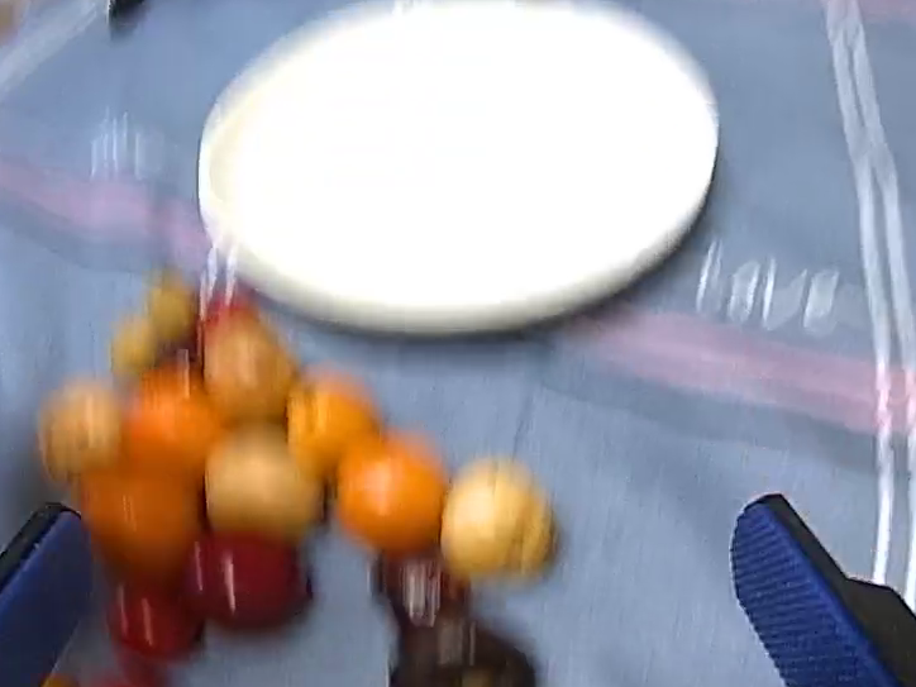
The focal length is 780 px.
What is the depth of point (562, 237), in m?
0.350
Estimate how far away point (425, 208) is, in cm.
37.8
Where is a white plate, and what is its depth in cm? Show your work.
Position in the image: (471, 157)
Opposite edges: (200, 158), (715, 158)
Apparent size = 715 - 200 = 515 px
Actual size ≈ 25.5 cm
Depth = focal length * actual size / apparent size = 780 * 25.5 / 515 = 38.6 cm
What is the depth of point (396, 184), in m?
0.393
